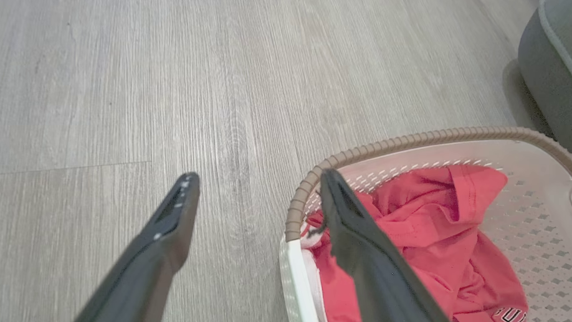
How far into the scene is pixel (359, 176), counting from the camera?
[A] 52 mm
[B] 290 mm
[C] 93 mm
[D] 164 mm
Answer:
B
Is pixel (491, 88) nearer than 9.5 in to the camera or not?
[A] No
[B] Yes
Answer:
A
